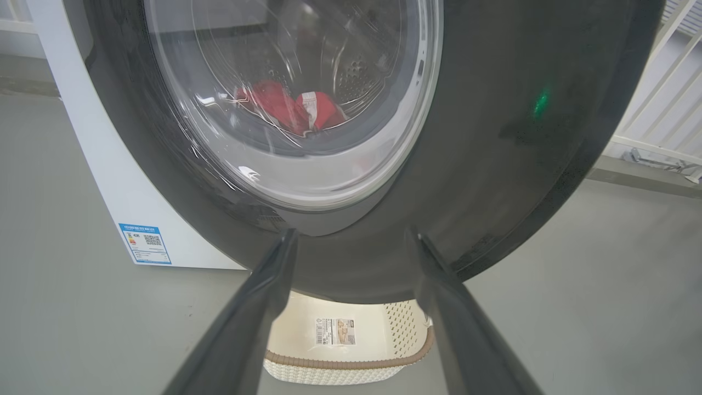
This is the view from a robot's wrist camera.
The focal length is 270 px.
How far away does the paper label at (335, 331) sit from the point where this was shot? 21.9 in
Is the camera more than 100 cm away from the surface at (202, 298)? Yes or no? no
